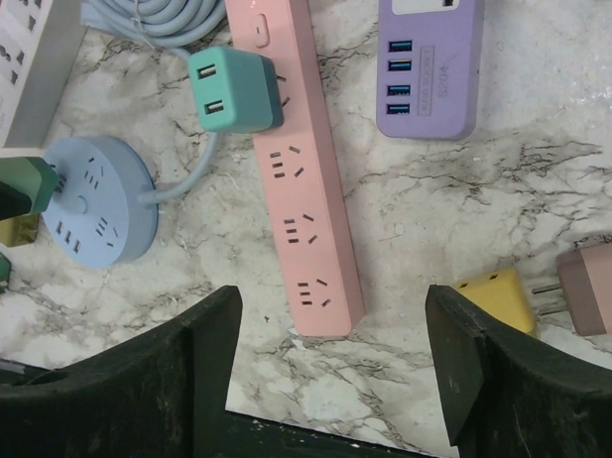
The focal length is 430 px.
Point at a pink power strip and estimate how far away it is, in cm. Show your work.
Location: (271, 22)
Endpoints: (261, 172), (336, 157)
Size in the image = √((336 − 261)² + (172 − 157)²) = 76 px
Real size ≈ 4.8 cm
Distance = focal length × real size / size in the image = 430 × 4.8 / 76 = 27.2 cm
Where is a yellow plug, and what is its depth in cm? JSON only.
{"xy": [492, 289], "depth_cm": 23.5}
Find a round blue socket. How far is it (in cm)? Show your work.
Location: (101, 223)
Endpoints: (100, 137), (100, 268)
Size in the image = 268 − 137 = 131 px
Real size ≈ 10.6 cm
Distance = focal length × real size / size in the image = 430 × 10.6 / 131 = 34.8 cm
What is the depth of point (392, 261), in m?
0.281
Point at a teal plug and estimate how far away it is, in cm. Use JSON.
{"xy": [232, 73], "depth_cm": 21.8}
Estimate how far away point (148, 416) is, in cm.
8.0
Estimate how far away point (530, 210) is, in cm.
24.1
